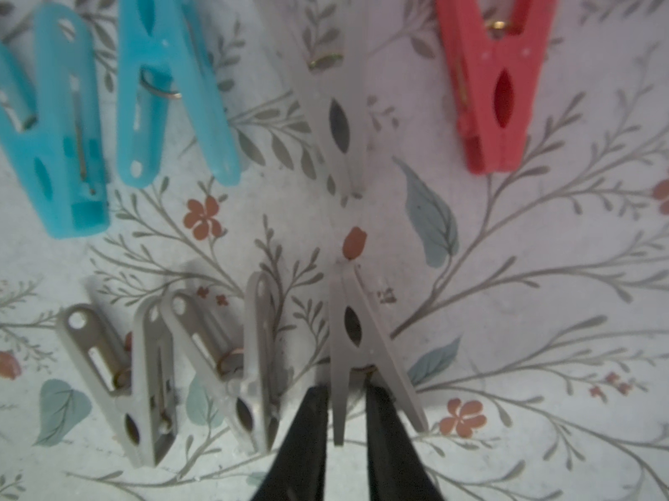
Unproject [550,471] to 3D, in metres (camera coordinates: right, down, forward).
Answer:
(0.078, 0.074, 0.099)

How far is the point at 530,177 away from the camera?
78mm

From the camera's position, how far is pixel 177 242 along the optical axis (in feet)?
0.306

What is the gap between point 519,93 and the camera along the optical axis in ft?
0.207

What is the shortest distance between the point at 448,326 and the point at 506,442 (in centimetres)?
4.7

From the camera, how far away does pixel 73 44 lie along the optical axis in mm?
78

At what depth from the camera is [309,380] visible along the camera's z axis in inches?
3.95

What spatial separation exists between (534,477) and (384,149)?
0.121 meters

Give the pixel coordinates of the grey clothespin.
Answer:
[345,294]

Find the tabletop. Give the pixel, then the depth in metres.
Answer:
(555, 282), 0.084 metres

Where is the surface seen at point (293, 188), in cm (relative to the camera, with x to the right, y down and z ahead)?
(-1.2, -1.8, 8.6)

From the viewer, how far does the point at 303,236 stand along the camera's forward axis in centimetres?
8.9

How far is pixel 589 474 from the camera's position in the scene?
0.319ft

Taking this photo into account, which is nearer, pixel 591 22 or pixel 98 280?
pixel 591 22

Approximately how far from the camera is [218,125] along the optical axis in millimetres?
77

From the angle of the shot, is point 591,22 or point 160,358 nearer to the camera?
point 591,22

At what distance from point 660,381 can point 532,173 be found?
0.257ft

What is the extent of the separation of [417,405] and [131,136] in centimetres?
11.0
